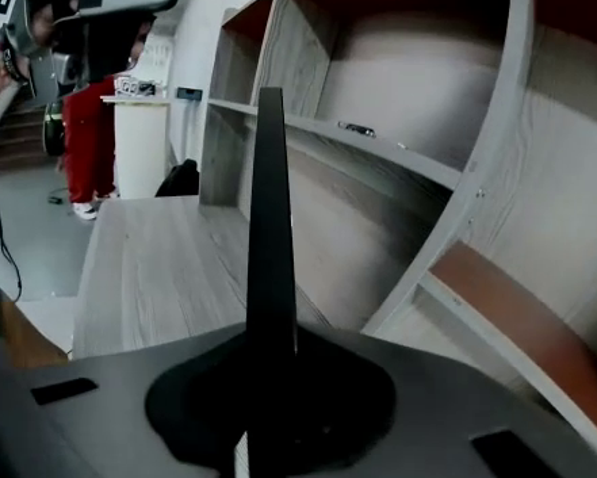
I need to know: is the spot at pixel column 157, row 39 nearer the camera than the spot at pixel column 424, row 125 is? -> No
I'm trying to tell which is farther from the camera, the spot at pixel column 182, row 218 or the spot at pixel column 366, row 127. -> The spot at pixel column 182, row 218
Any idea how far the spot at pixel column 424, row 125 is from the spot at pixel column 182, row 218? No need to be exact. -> Approx. 62 centimetres
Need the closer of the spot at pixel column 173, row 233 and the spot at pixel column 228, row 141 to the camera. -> The spot at pixel column 173, row 233
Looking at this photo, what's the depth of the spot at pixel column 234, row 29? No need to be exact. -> Approx. 37 centimetres
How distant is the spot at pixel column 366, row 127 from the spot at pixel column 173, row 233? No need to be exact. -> Approx. 51 centimetres
